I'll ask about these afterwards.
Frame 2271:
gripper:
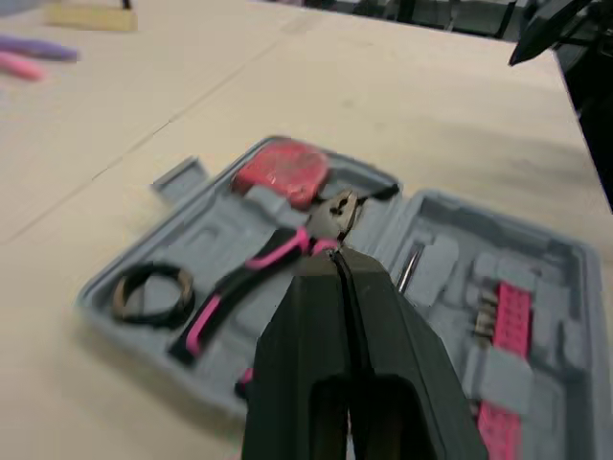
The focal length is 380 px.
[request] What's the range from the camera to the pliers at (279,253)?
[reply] 22.7cm
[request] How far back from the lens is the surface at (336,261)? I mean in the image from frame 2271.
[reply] 8.5cm
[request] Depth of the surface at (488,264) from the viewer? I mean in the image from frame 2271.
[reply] 23.6cm
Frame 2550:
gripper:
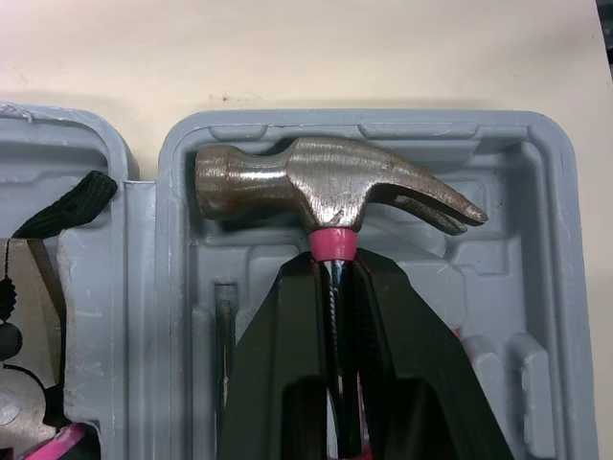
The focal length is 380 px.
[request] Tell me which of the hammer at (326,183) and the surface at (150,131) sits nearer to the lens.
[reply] the hammer at (326,183)
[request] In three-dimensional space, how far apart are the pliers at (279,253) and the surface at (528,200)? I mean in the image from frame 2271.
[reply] 21.8cm
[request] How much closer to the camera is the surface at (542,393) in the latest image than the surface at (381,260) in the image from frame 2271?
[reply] 12.4cm
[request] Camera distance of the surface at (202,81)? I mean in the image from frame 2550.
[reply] 12.5cm
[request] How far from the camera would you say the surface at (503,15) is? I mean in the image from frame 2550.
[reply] 12.8cm
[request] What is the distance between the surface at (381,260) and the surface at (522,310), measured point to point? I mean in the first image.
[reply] 8.4cm
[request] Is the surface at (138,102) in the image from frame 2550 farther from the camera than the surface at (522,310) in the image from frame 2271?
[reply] no
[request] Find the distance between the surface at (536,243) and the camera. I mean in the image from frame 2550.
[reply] 11.1cm
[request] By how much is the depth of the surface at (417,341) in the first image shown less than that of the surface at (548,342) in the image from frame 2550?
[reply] 4.6cm
